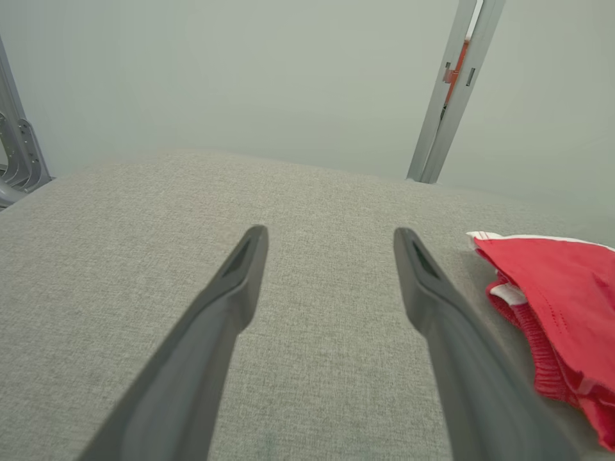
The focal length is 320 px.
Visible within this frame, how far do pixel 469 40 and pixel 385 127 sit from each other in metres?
0.226

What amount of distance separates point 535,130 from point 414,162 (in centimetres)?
26.1

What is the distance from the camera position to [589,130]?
0.619 meters

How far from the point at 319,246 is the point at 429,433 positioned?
160 mm

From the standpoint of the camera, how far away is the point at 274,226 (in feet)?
0.995

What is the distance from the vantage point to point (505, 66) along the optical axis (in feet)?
1.896

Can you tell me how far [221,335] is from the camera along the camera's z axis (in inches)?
2.83

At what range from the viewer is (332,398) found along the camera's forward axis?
0.183m

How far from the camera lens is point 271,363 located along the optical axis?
0.197 m

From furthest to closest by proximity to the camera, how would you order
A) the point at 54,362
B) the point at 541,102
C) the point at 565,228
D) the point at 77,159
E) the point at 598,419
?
1. the point at 77,159
2. the point at 541,102
3. the point at 565,228
4. the point at 54,362
5. the point at 598,419

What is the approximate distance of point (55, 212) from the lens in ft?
1.003

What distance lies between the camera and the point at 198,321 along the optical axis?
7.0cm

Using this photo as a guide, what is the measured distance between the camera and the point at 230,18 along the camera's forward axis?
60.1cm

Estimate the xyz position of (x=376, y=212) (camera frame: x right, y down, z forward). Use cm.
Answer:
(7.7, -2.0, 34.0)

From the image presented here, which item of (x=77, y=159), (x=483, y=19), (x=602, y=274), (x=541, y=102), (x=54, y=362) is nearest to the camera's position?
(x=54, y=362)

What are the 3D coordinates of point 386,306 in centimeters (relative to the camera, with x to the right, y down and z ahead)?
(6.1, 5.7, 23.6)

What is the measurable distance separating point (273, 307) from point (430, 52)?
0.602 metres

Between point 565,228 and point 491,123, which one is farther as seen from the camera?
point 491,123

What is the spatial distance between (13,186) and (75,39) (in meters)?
0.441

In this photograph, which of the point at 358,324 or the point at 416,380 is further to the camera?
the point at 358,324

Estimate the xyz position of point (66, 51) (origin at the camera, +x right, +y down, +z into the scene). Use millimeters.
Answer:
(-540, -402, 686)

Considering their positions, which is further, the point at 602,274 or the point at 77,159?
the point at 77,159

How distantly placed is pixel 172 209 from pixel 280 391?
211 millimetres
